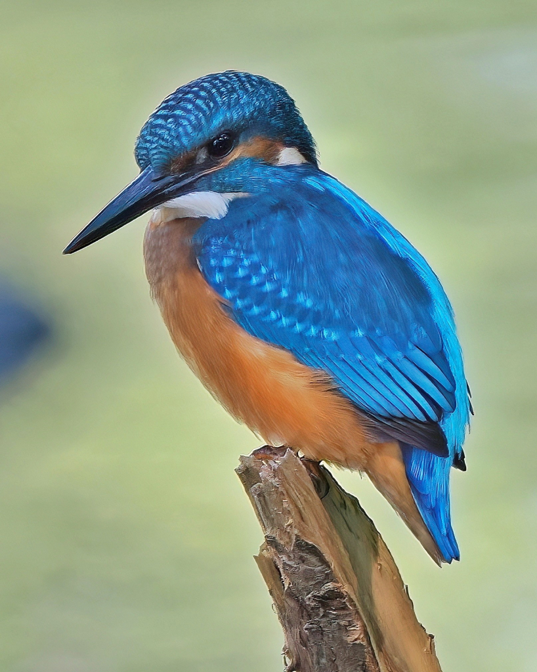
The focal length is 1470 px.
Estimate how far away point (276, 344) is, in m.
0.379
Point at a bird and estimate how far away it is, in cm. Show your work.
Location: (295, 295)
Endpoints: (161, 104), (457, 557)
Span in the image = √((457 - 161)² + (557 - 104)²) = 541 px
Physical span ≈ 14.0 cm
Distance from the camera = focal length × physical span / span in the image = 1470 × 14.0 / 541 = 38.0 cm
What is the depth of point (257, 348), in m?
0.379
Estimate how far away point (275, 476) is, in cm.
35.5
